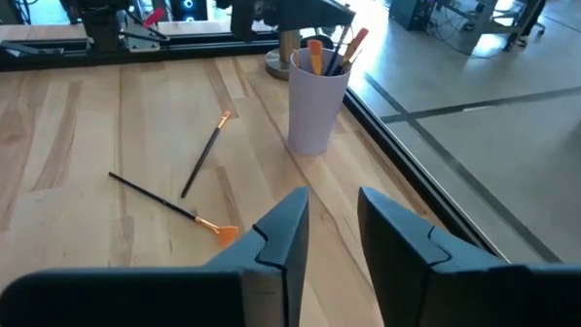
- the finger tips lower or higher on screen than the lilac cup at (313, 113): Lower.
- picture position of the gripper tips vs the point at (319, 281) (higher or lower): Higher.
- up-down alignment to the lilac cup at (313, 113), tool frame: 4.2 cm down.
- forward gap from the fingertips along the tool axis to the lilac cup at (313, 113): 29.2 cm.
